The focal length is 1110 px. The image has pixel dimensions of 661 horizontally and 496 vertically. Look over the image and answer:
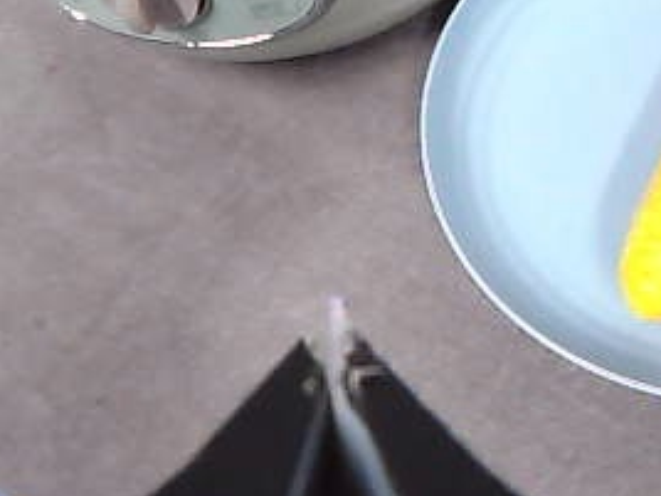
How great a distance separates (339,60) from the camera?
1.442ft

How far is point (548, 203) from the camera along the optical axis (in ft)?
1.28

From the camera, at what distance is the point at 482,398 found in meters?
0.38

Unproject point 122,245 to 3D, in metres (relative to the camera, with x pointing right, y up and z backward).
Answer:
(-0.081, 0.001, -0.433)

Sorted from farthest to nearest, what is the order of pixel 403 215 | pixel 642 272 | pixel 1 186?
pixel 1 186 > pixel 403 215 > pixel 642 272

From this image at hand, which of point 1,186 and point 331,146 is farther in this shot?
point 1,186

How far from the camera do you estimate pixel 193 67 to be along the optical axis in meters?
0.46

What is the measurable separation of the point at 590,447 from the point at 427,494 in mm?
282

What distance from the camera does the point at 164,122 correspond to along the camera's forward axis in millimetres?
449

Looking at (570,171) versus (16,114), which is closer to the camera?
(570,171)

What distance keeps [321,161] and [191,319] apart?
3.04 inches

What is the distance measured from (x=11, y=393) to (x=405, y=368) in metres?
0.15

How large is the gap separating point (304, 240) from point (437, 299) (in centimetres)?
5.6

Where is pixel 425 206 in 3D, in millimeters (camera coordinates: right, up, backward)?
(35, 15, -407)

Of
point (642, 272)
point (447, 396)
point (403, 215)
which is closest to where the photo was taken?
point (642, 272)

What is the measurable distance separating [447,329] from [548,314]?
0.121 ft

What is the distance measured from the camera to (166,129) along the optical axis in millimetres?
448

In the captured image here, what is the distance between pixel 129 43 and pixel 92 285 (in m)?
0.11

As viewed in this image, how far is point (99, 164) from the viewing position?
45.0cm

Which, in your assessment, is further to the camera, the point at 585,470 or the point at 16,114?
the point at 16,114

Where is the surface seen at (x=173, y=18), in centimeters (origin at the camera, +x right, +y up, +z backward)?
(-5.3, 7.8, -37.3)

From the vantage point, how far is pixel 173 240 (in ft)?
1.41

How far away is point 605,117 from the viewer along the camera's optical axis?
1.304 ft
